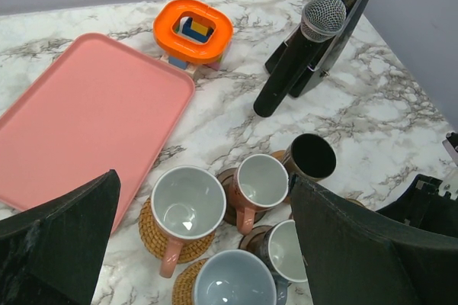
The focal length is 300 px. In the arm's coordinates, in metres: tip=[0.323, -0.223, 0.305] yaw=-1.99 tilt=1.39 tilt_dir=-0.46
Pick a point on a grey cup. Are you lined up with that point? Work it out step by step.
Grey cup: pixel (286, 250)
Where the gripper would land if it went straight down: (169, 248)
Offset right in the picture ≈ 0.144 m
Offset up in the picture ≈ 0.005 m
Picture right, in the arm's axes = (cos(yaw), sin(yaw)) = (cos(-1.99), sin(-1.99)) = (-0.407, -0.913)
Picture up, in the arm's axes = (-sin(yaw), cos(yaw)) = (0.913, -0.407)
Move = offset right * picture right + offset up * picture up = 0.144 * (-0.407, -0.913) + 0.005 * (0.913, -0.407) = (-0.054, -0.134) m
New position = tip + move = (0.323, -0.223) + (-0.054, -0.134) = (0.269, -0.357) m
Length of the move = sqrt((-0.054)^2 + (-0.134)^2) = 0.144 m
Lined up (within 0.02 m)? 0.144 >= 0.02, so no
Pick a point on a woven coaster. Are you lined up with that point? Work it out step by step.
Woven coaster: pixel (148, 231)
Where the gripper would land if it went straight down: (169, 248)
Offset right in the picture ≈ -0.022 m
Offset up in the picture ≈ 0.035 m
Picture right, in the arm's axes = (cos(yaw), sin(yaw)) = (cos(-1.99), sin(-1.99)) = (-0.407, -0.913)
Picture up, in the arm's axes = (-sin(yaw), cos(yaw)) = (0.913, -0.407)
Move = offset right * picture right + offset up * picture up = -0.022 * (-0.407, -0.913) + 0.035 * (0.913, -0.407) = (0.041, 0.006) m
New position = tip + move = (0.323, -0.223) + (0.041, 0.006) = (0.364, -0.217) m
Length of the move = sqrt(0.041^2 + 0.006^2) = 0.041 m
Lined up (within 0.02 m)? 0.041 >= 0.02, so no
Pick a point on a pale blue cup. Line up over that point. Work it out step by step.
Pale blue cup: pixel (233, 291)
Where the gripper would land if it went straight down: (169, 248)
Offset right in the picture ≈ 0.083 m
Offset up in the picture ≈ -0.040 m
Picture right, in the arm's axes = (cos(yaw), sin(yaw)) = (cos(-1.99), sin(-1.99)) = (-0.407, -0.913)
Picture up, in the arm's axes = (-sin(yaw), cos(yaw)) = (0.913, -0.407)
Move = offset right * picture right + offset up * picture up = 0.083 * (-0.407, -0.913) + (-0.040) * (0.913, -0.407) = (-0.070, -0.059) m
New position = tip + move = (0.323, -0.223) + (-0.070, -0.059) = (0.253, -0.282) m
Length of the move = sqrt((-0.070)^2 + (-0.059)^2) = 0.092 m
Already lined up (within 0.02 m)? 0.092 >= 0.02, so no
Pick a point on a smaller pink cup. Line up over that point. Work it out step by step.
Smaller pink cup: pixel (262, 181)
Where the gripper would land if it went straight down: (169, 248)
Offset right in the picture ≈ 0.121 m
Offset up in the picture ≈ 0.094 m
Picture right, in the arm's axes = (cos(yaw), sin(yaw)) = (cos(-1.99), sin(-1.99)) = (-0.407, -0.913)
Picture up, in the arm's axes = (-sin(yaw), cos(yaw)) = (0.913, -0.407)
Move = offset right * picture right + offset up * picture up = 0.121 * (-0.407, -0.913) + 0.094 * (0.913, -0.407) = (0.037, -0.149) m
New position = tip + move = (0.323, -0.223) + (0.037, -0.149) = (0.360, -0.372) m
Length of the move = sqrt(0.037^2 + (-0.149)^2) = 0.154 m
Already lined up (within 0.02 m)? 0.154 >= 0.02, so no
